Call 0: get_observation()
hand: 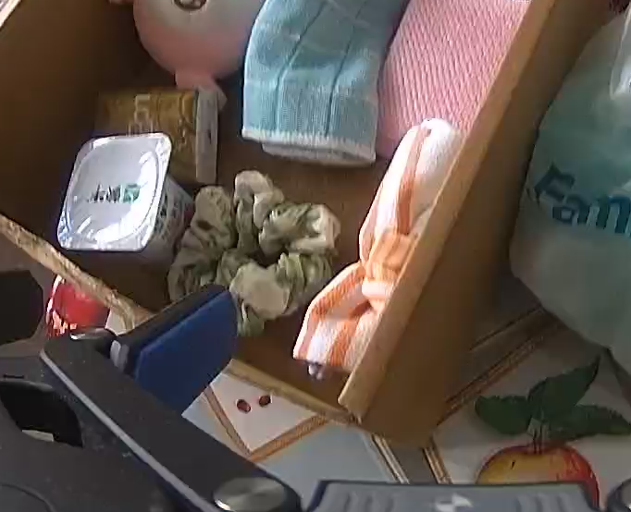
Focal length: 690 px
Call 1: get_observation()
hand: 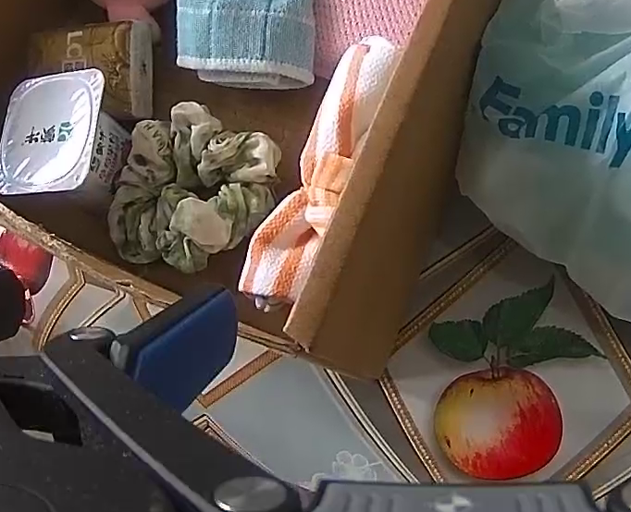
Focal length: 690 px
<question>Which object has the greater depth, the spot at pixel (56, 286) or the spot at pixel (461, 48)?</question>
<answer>the spot at pixel (56, 286)</answer>
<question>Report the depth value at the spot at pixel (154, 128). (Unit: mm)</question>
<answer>~340 mm</answer>
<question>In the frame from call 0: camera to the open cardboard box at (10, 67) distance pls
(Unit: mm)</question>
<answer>~368 mm</answer>
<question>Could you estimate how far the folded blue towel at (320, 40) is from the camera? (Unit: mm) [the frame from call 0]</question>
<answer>~364 mm</answer>
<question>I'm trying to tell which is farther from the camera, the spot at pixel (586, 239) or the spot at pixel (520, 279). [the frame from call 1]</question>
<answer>the spot at pixel (520, 279)</answer>
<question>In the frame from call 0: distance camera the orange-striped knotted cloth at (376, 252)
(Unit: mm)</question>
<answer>~320 mm</answer>
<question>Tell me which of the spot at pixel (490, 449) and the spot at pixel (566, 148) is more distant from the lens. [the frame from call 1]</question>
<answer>the spot at pixel (490, 449)</answer>
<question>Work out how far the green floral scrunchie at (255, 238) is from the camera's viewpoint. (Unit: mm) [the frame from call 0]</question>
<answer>~363 mm</answer>
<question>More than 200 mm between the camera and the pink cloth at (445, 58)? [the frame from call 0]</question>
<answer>yes</answer>
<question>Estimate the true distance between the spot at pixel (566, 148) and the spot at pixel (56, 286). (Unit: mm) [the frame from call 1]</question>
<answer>~289 mm</answer>
